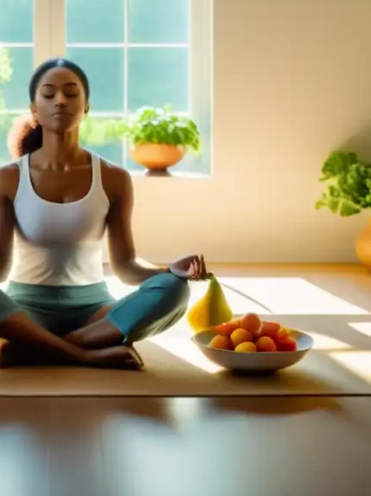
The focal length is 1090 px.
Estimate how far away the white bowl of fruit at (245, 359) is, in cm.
313.9
